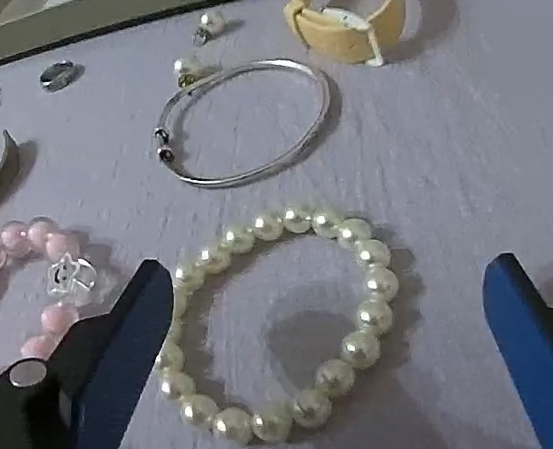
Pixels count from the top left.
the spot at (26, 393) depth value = 3.0 inches
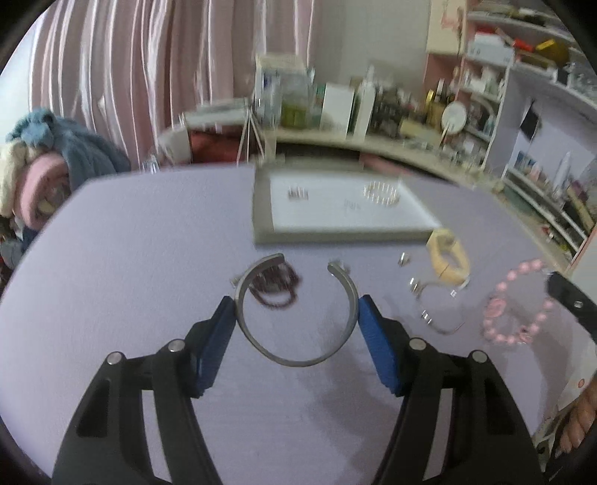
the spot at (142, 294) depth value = 7.8 inches
